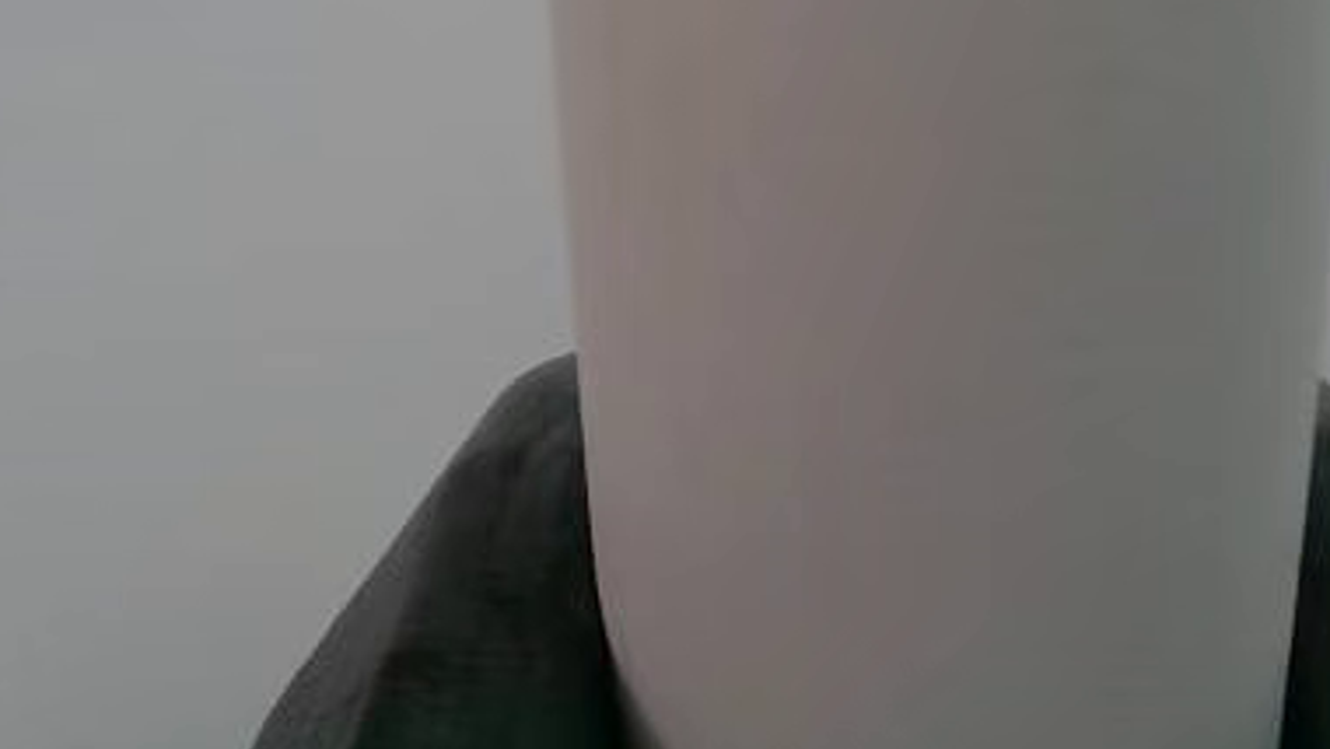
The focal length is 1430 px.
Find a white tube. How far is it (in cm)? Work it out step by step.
Pixel: (1020, 712)
Endpoints: (579, 329), (1317, 329)
Span in pixels = 1317 - 579 = 738 px
Real span ~ 3.2 cm
Depth = focal length * real span / span in pixels = 1430 * 3.2 / 738 = 6.2 cm
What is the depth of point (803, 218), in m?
0.055
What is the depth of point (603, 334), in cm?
6.2
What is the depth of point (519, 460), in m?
0.071
